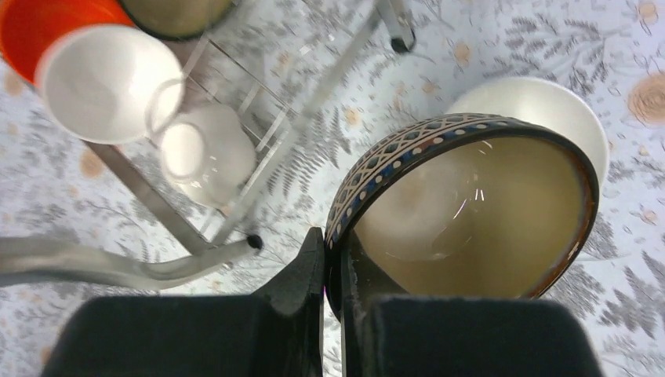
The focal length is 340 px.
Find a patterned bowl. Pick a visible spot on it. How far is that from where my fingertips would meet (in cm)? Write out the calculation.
Where the fingertips would meet: pixel (333, 234), depth ≈ 14.9 cm
Patterned bowl: pixel (465, 203), depth ≈ 16.7 cm
Forward = object depth - fingertip depth = 16.7 - 14.9 = 1.8 cm
Right of the fingertips ≈ 6.5 cm
Down from the fingertips ≈ -1.3 cm
Straight-line distance = sqrt(forward^2 + right^2 + down^2) = sqrt(1.8^2 + 6.5^2 + (-1.3)^2) = 6.9 cm
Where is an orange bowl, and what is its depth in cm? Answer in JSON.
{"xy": [35, 20], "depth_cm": 29.9}
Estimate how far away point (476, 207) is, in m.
0.166
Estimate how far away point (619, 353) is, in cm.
28.7
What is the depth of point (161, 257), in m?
0.423
